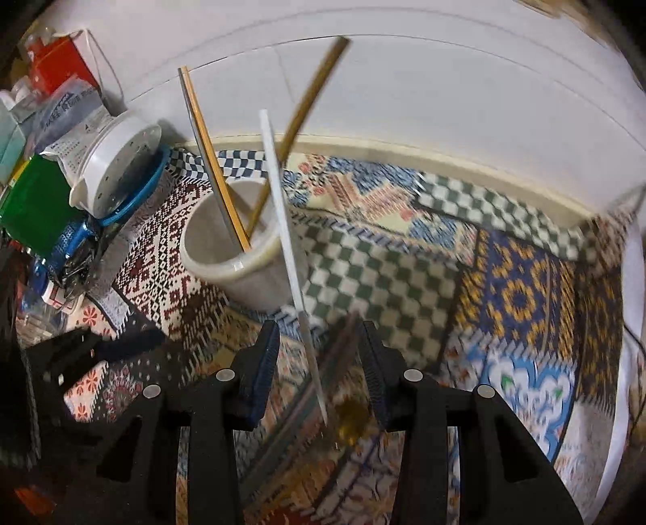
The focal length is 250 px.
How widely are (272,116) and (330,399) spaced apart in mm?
322

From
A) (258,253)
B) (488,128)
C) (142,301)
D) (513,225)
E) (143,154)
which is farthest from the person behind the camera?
(143,154)

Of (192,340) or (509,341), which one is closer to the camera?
(509,341)

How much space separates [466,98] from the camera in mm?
161

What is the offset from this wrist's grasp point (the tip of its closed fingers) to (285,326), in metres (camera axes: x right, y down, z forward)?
(-0.029, 0.018, 0.092)

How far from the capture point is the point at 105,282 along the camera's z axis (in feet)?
0.99

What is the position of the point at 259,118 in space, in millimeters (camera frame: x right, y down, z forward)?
(-76, -198, 285)

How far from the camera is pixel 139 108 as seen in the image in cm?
30.8

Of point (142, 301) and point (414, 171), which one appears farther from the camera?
point (142, 301)

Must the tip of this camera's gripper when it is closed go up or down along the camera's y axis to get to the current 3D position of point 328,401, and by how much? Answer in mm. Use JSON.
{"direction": "down", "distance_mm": 74}

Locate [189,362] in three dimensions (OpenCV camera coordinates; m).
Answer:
(-0.131, 0.099, 0.222)

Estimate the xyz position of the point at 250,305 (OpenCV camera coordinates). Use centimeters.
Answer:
(-5.9, 3.5, 21.9)

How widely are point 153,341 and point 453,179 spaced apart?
0.33 meters

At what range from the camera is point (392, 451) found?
0.503 feet

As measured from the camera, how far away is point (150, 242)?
320mm

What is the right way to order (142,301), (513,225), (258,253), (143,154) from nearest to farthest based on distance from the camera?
1. (258,253)
2. (513,225)
3. (142,301)
4. (143,154)

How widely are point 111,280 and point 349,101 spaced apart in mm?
428

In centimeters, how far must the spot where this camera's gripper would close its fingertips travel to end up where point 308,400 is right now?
9.5

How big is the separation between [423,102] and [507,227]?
160mm

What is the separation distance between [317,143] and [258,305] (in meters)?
0.20

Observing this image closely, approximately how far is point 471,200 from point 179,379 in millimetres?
371

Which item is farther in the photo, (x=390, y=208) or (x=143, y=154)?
(x=143, y=154)

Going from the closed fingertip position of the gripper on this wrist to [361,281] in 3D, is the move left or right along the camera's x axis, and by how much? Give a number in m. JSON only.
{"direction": "right", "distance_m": 0.041}

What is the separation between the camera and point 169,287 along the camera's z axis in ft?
0.89

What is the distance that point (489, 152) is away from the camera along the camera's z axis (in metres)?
0.20

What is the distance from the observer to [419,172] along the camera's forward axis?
0.25 metres

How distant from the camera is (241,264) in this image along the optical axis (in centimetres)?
15.2
